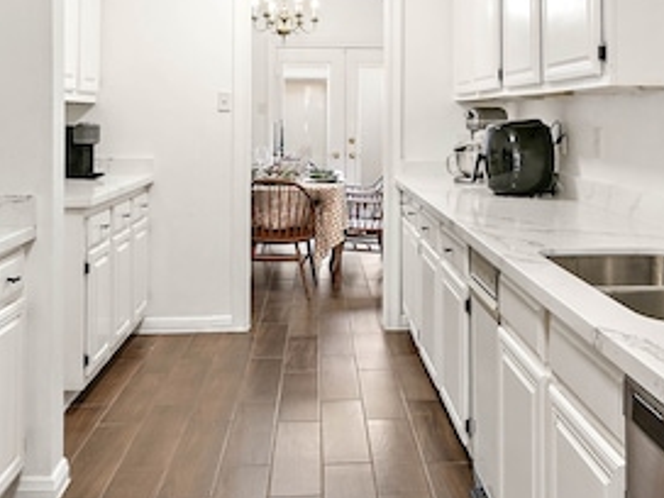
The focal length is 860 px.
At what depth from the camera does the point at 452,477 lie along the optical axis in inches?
119

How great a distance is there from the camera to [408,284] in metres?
4.70

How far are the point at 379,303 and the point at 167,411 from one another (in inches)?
100

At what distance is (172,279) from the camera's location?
16.8 ft

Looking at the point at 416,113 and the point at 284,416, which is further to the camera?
the point at 416,113

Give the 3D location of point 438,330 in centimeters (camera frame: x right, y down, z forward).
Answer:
(45, 35, 366)

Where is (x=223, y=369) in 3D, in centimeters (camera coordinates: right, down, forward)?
(-55, 61, 437)

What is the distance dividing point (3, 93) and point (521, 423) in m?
1.90

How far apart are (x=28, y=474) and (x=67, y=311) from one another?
3.13 ft

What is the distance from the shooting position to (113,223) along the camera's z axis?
165 inches

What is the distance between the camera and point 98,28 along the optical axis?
480 centimetres

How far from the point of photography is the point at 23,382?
280cm

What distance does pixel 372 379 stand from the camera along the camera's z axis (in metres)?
4.22

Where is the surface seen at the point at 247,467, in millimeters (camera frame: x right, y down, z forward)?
(-301, 784, 3114)

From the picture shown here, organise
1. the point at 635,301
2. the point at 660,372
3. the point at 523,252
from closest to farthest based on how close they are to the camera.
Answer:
the point at 660,372 < the point at 635,301 < the point at 523,252

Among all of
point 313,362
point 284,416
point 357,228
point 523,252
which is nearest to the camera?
point 523,252

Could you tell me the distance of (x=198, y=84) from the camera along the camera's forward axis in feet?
16.4

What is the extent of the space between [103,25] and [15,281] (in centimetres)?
267

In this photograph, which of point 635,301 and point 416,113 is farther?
point 416,113

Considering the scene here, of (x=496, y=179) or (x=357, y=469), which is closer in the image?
(x=357, y=469)

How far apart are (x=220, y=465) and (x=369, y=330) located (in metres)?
2.23

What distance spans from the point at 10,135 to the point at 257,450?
1.44 meters

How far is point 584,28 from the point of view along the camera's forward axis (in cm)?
268
